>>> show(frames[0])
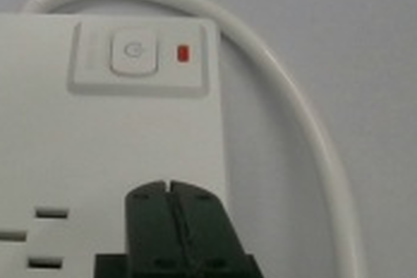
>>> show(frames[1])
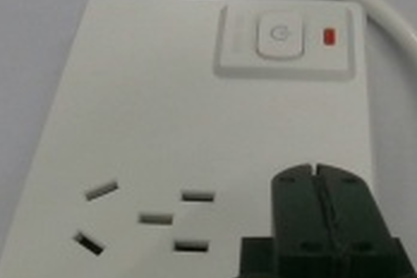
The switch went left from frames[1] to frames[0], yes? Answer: yes
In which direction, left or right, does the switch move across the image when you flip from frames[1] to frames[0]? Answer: left
